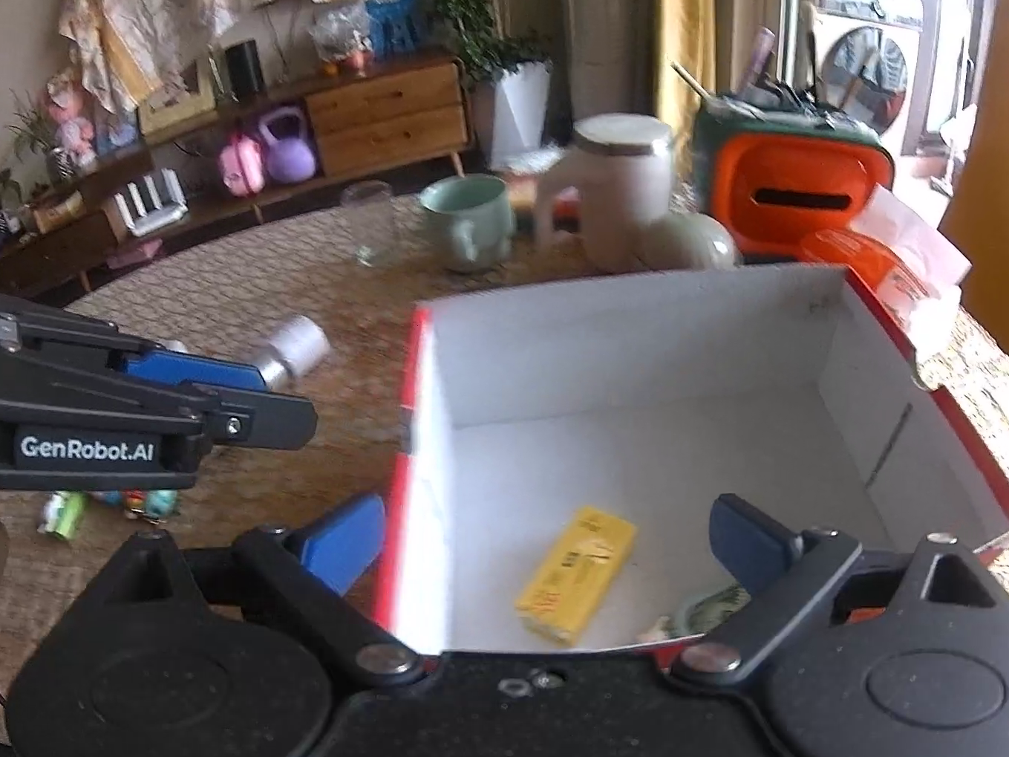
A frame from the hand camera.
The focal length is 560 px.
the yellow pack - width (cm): 3.6
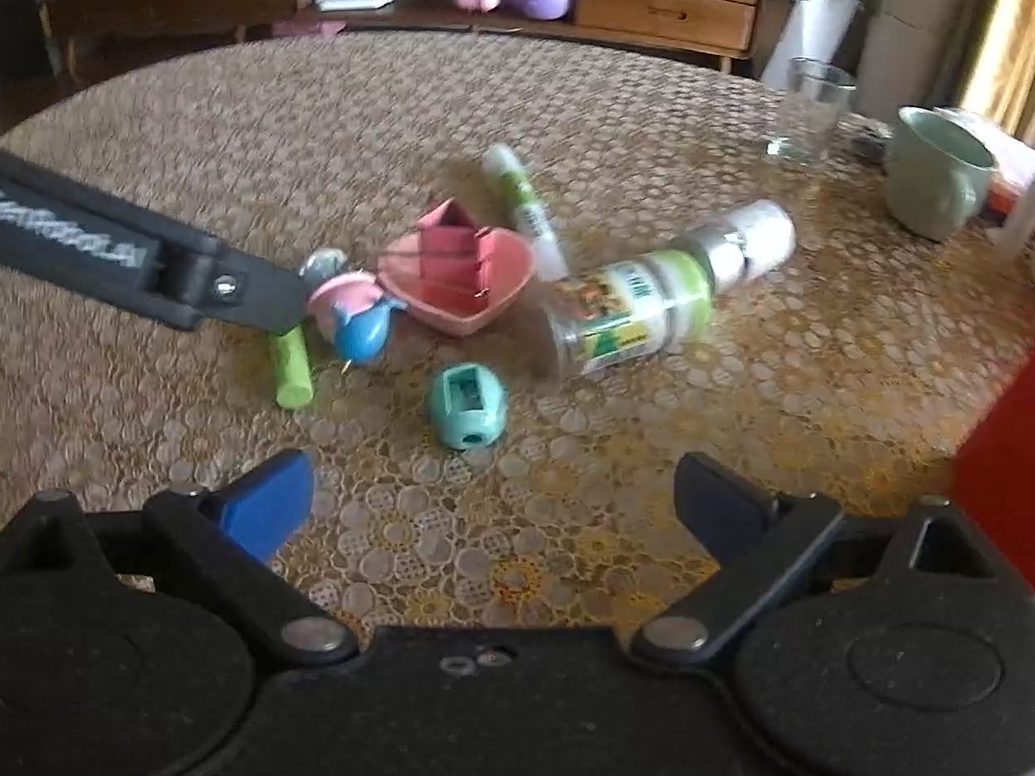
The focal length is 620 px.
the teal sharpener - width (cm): 3.2
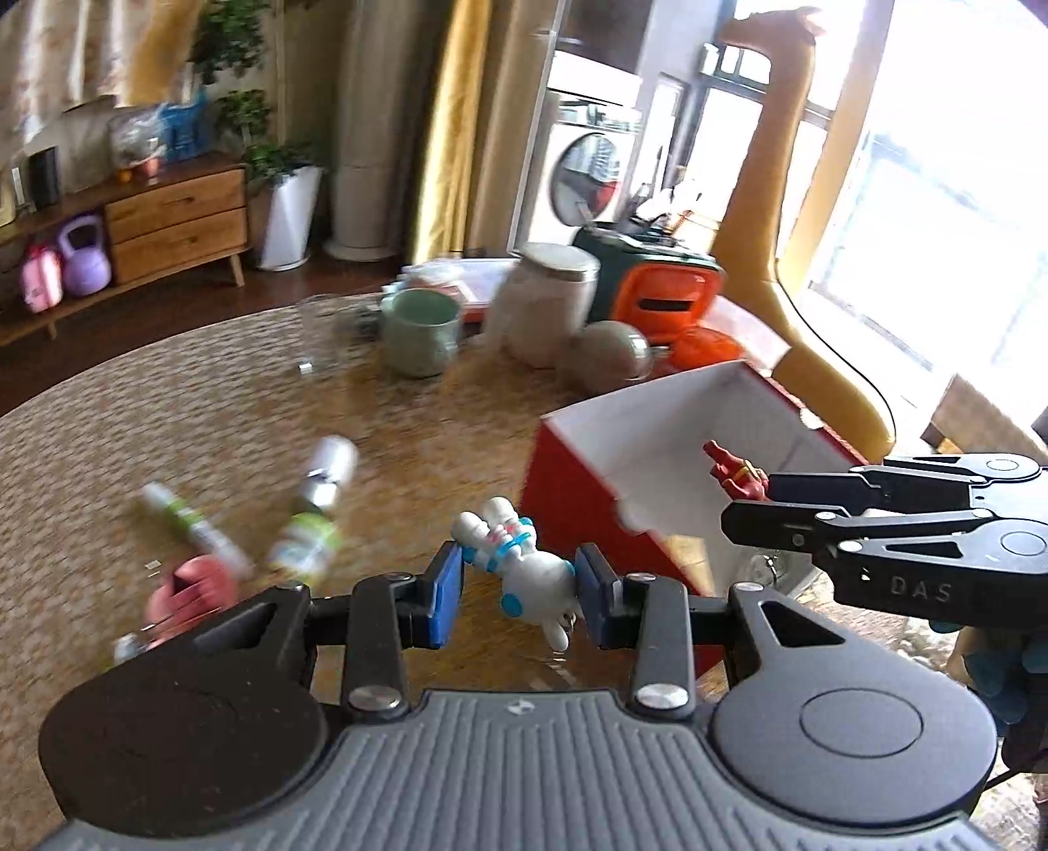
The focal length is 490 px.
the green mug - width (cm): 8.7
